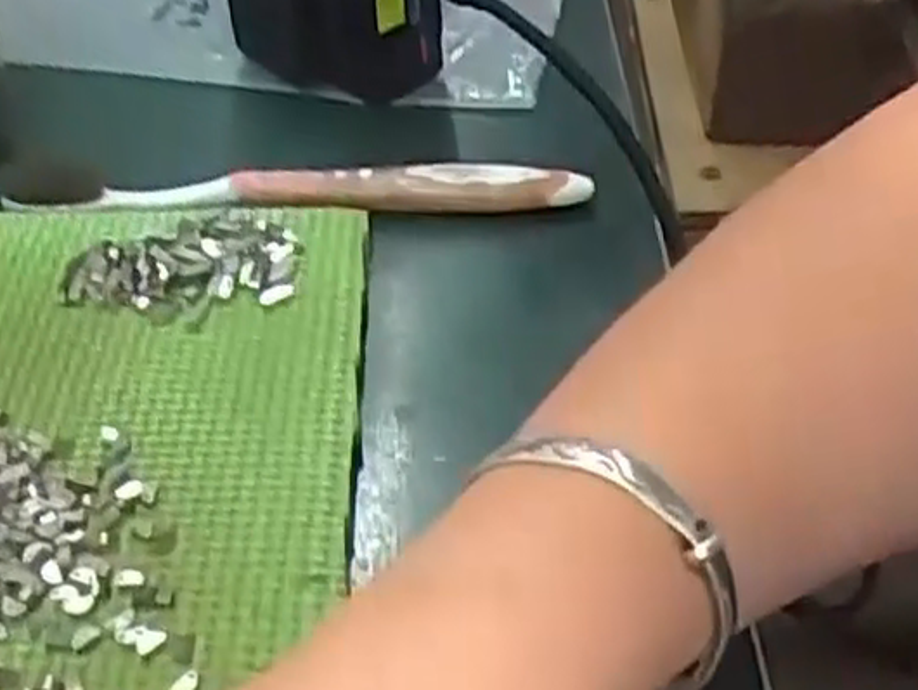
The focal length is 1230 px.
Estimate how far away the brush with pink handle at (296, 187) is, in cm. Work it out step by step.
Edge pixels: (1, 198), (595, 194)
Real size ≈ 18.8 cm
Size in pixels = √((595 − 1)² + (198 − 194)²) = 594 px
Depth = focal length × real size / size in pixels = 1230 × 18.8 / 594 = 38.9 cm
